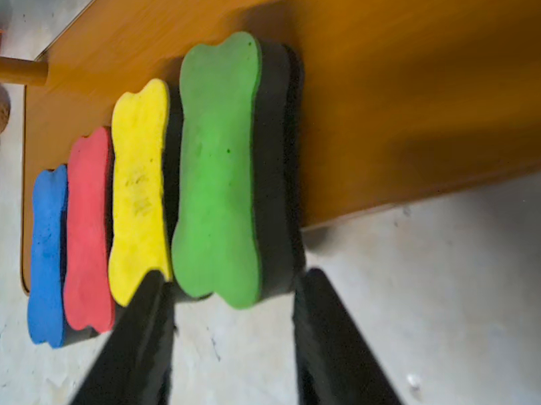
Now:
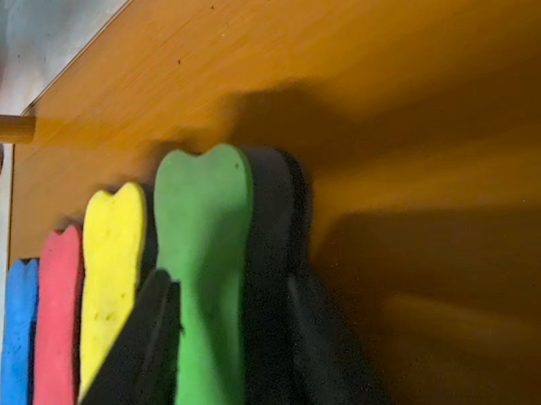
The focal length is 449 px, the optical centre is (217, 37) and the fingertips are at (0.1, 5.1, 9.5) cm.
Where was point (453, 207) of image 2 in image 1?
[398, 56]
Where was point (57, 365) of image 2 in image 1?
[89, 235]
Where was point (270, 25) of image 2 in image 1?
out of view
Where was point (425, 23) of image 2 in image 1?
out of view
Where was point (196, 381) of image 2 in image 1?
[216, 197]
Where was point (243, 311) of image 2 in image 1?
[252, 144]
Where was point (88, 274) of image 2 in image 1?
[118, 156]
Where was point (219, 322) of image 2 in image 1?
[235, 154]
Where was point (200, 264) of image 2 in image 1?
[220, 117]
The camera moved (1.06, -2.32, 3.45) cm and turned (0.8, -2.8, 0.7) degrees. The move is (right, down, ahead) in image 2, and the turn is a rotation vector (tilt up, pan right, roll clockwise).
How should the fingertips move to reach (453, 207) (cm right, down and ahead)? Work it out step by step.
In image 1: (398, 56)
Lens distortion: small
Corrected for the turn = (398, 56) rotated by (-0.8, 2.8, -0.7) degrees = (424, 60)
Disparity in y = 60 - 207 = -147 px
Pixels from centre = 60 - 37 = 23 px
Depth = (focal length * move down - pixels from centre * move ahead) / disparity = (449 * (-2.32) - 23 * 3.45) / (-147) = (-1041.68 - 79.35) / (-147) = -1121.03 / (-147) = 7.6 cm
Right of the camera: about 4.0 cm
Down from the camera: about 2.7 cm
From the fingertips = (right, down, depth) - fingertips = (4.0, 2.7, 7.6) - (0.1, 5.1, 9.5) = (3.9, -2.4, -1.9) cm
If I closed now, would that point be between the fingertips? no
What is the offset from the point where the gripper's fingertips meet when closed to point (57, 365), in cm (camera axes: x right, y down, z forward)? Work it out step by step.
In image 1: (89, 235)
Lens distortion: small
Corrected for the turn = (89, 235) rotated by (-0.8, 2.8, -0.7) degrees = (114, 241)
Disparity in y = 241 - 365 = -124 px
Pixels from centre = 241 - 37 = 204 px
Depth = (focal length * move down - pixels from centre * move ahead) / disparity = (449 * (-2.32) - 204 * 3.45) / (-124) = (-1041.68 - 703.8) / (-124) = -1745.48 / (-124) = 14.1 cm
Right of the camera: about -5.1 cm
Down from the camera: about 9.7 cm
From the fingertips = (right, down, depth) - fingertips = (-5.1, 9.7, 14.1) - (0.1, 5.1, 9.5) = (-5.2, 4.6, 4.6) cm
If I closed now, would that point be between the fingertips? no
